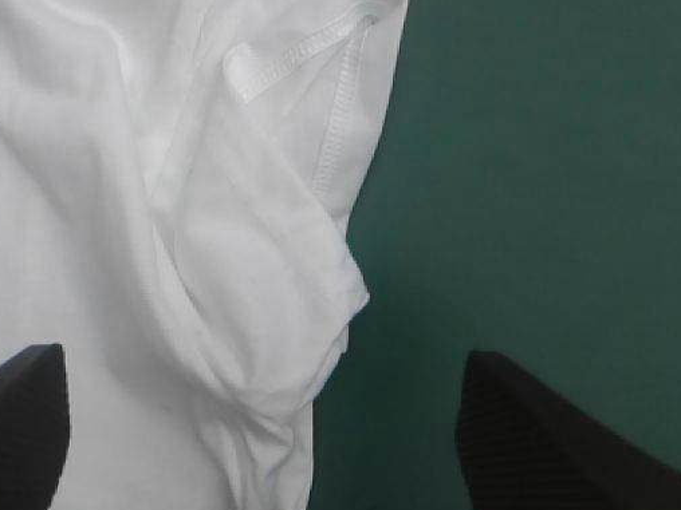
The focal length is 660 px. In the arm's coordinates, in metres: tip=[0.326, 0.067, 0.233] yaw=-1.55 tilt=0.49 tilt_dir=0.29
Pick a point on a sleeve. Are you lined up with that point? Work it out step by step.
Sleeve: at (333, 50)
Where the gripper would land: (306, 342)
Gap right in the image ≈ 0.008 m
Gap up in the image ≈ 0.115 m
Image right, in the arm's axes = (cos(yaw), sin(yaw)) = (cos(-1.55), sin(-1.55)) = (0.021, -1.000)
Image up, in the arm's axes = (-sin(yaw), cos(yaw)) = (1.000, 0.021)
Move = gap right × image right + gap up × image up = 0.008 × (0.021, -1.000) + 0.115 × (1.000, 0.021) = (0.115, -0.006) m
New position = tip + move = (0.326, 0.067) + (0.115, -0.006) = (0.441, 0.061) m
Distance to move = √(0.115² + (-0.006)²) = 0.115 m
Lined up (within 0.02 m)? 0.115 ≥ 0.02, so no
